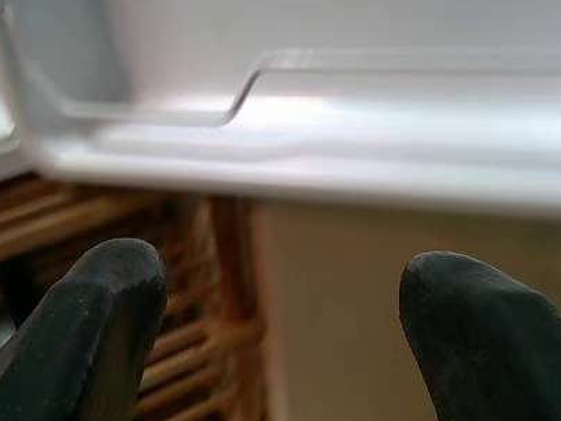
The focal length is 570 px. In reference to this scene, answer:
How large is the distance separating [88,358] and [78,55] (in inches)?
8.87

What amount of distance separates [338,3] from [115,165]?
0.12m

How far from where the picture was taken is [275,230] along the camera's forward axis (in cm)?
45.0

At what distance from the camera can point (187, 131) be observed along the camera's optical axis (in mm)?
231

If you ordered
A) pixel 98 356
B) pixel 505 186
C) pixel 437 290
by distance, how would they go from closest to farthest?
pixel 98 356 < pixel 437 290 < pixel 505 186

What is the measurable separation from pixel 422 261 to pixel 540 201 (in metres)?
0.11

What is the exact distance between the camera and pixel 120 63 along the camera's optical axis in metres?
0.27

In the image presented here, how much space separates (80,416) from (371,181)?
6.31 inches

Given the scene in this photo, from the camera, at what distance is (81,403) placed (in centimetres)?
5.9

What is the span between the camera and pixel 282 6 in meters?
0.24

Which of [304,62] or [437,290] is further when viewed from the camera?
[304,62]

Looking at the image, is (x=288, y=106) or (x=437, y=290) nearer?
(x=437, y=290)

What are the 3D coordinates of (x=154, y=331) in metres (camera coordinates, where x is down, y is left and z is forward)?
(0.021, 0.022, 0.099)

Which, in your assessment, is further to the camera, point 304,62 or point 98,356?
point 304,62

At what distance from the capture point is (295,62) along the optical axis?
239 mm

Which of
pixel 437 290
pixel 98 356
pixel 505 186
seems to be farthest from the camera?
pixel 505 186

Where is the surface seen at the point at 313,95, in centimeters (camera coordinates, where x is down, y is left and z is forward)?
(-4.6, -1.3, 22.9)

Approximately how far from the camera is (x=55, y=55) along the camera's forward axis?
0.814ft

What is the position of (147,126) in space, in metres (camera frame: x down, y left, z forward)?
(-0.036, 0.057, 0.240)

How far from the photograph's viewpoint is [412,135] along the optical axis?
207mm

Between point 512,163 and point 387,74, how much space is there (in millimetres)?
59

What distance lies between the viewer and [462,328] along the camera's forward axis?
0.08m

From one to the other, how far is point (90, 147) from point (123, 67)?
0.158 ft
